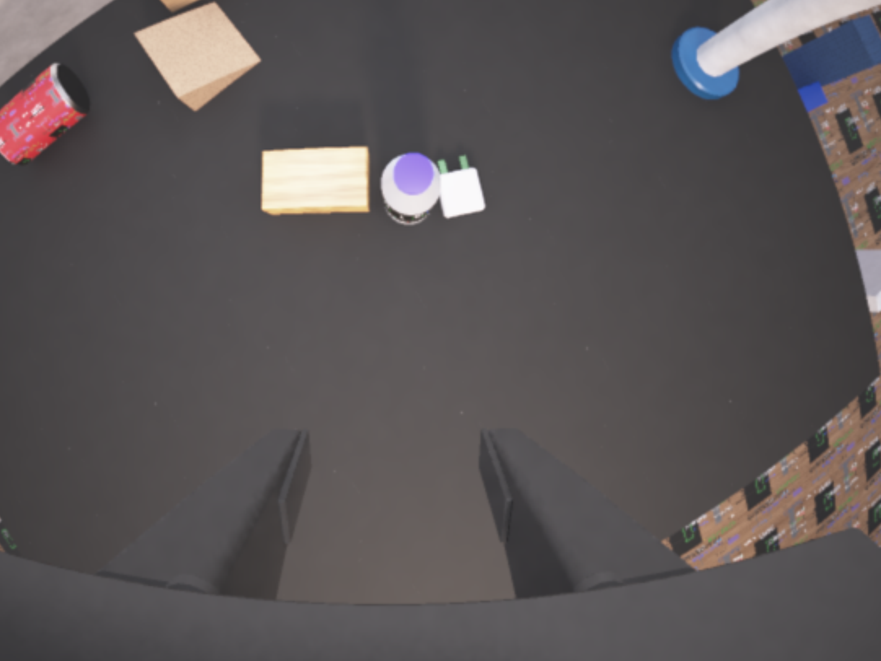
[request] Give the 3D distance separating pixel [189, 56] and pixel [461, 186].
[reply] 31.9 centimeters
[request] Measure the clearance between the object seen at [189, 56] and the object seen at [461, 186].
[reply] 22.4 centimeters
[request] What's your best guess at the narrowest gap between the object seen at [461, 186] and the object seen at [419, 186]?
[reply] 0.6 centimeters
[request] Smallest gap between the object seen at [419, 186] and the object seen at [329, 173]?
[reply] 1.5 centimeters
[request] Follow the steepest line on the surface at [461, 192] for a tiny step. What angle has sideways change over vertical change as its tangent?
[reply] 90 degrees
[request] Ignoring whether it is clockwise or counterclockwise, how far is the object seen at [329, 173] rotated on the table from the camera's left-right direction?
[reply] 0 degrees
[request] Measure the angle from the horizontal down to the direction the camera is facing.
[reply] 82 degrees
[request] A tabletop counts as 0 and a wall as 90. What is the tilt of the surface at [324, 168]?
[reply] 0 degrees
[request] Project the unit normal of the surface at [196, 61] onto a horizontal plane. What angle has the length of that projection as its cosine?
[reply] 61 degrees
